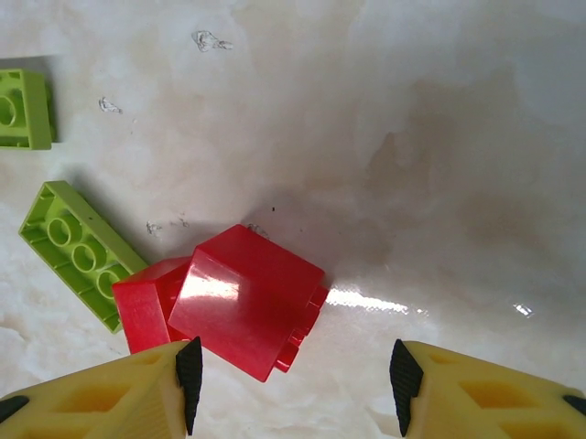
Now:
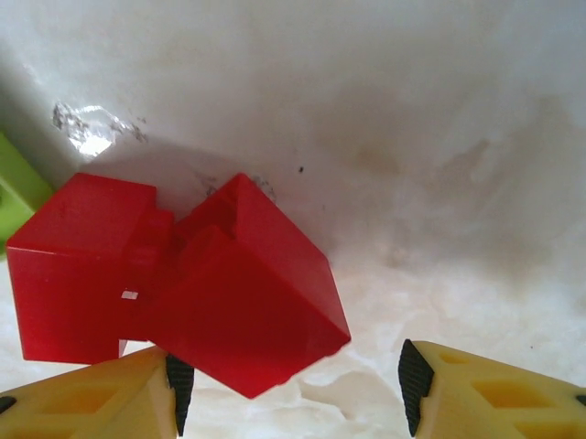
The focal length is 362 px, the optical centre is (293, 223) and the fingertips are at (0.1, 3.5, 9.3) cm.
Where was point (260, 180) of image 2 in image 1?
[253, 226]
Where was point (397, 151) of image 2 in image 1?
[329, 170]
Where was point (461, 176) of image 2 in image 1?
[389, 167]
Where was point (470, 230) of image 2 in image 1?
[431, 208]
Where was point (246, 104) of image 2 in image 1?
[227, 182]
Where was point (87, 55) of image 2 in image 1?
[152, 191]
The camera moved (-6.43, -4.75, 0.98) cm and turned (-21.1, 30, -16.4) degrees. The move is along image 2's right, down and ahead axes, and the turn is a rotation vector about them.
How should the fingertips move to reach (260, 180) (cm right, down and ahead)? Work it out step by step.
In image 1: (253, 226)
Lens distortion: small
With the camera's turn undone = (253, 226) rotated by (21.1, -30, 16.4) degrees = (38, 18)
Shift in x = 38 - 260 = -222 px
Pixels from centre = 38 - 293 = -255 px
Depth = (focal length * move right - pixels from centre * move ahead) / shift = (362 * (-6.43) - (-255) * 0.98) / (-222) = (-2327.66 - (-249.9)) / (-222) = -2077.76 / (-222) = 9.4 cm
Right of the camera = (x - centre x) * depth / focal length = (260 - 293) * 9.4 / 362 = -0.9 cm
Down from the camera = (y - centre y) * depth / focal length = (180 - 223) * 9.4 / 362 = -1.1 cm
From the fingertips = (right, down, depth) - fingertips = (-0.9, -1.1, 9.4) - (0.1, 3.5, 9.3) = (-1.0, -4.6, 0.1) cm
Would the fingertips close on that exact spot? no
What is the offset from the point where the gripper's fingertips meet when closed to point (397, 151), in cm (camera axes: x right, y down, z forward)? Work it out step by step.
In image 1: (329, 170)
Lens distortion: small
With the camera's turn undone = (329, 170) rotated by (21.1, -30, 16.4) degrees = (162, -9)
Shift in x = 162 - 397 = -235 px
Pixels from centre = 162 - 293 = -131 px
Depth = (focal length * move right - pixels from centre * move ahead) / shift = (362 * (-6.43) - (-131) * 0.98) / (-235) = (-2327.66 - (-128.38)) / (-235) = -2199.28 / (-235) = 9.4 cm
Right of the camera = (x - centre x) * depth / focal length = (397 - 293) * 9.4 / 362 = 2.7 cm
Down from the camera = (y - centre y) * depth / focal length = (151 - 223) * 9.4 / 362 = -1.9 cm
From the fingertips = (right, down, depth) - fingertips = (2.7, -1.9, 9.4) - (0.1, 3.5, 9.3) = (2.6, -5.4, 0.1) cm
Would the fingertips close on that exact spot? no
